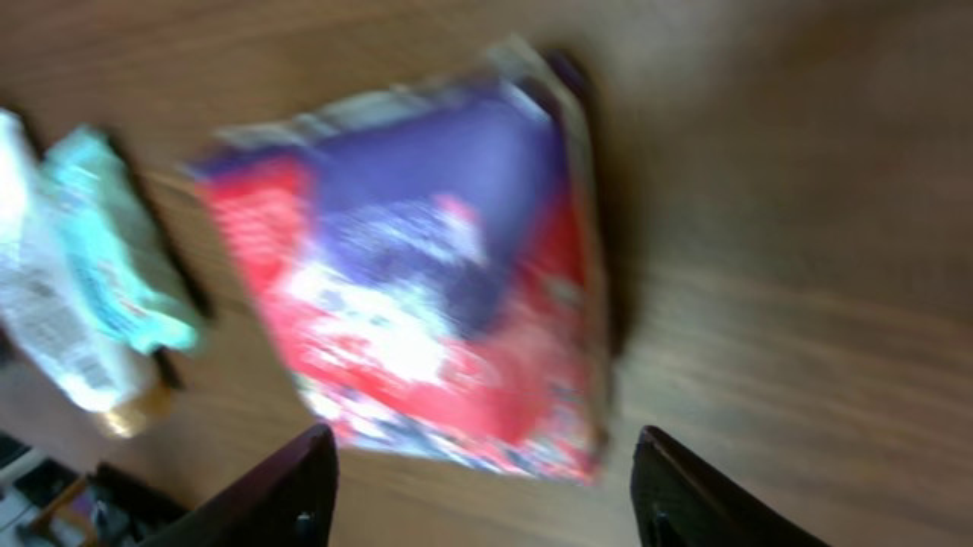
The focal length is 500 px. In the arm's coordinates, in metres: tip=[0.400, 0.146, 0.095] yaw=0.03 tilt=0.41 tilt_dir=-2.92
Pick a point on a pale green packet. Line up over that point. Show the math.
Pale green packet: at (140, 309)
Spot straight below the gripper: (551, 323)
Offset right in the picture ≈ -0.231 m
Offset up in the picture ≈ -0.069 m (as if seen from straight overhead; perspective puts the point's pixel above the landing spot)
Picture right, in the arm's axes = (cos(yaw), sin(yaw)) = (cos(0.03), sin(0.03)) = (1.000, 0.030)
Picture up, in the arm's axes = (-sin(yaw), cos(yaw)) = (-0.030, 1.000)
Move = offset right × picture right + offset up × picture up = -0.231 × (1.000, 0.030) + (-0.069) × (-0.030, 1.000) = (-0.229, -0.076) m
Target = tip + move = (0.400, 0.146) + (-0.229, -0.076) = (0.171, 0.070) m
Length of the move = √((-0.229)² + (-0.076)²) = 0.241 m
Lined up to begin with (within 0.02 m)? 0.241 ≥ 0.02, so no
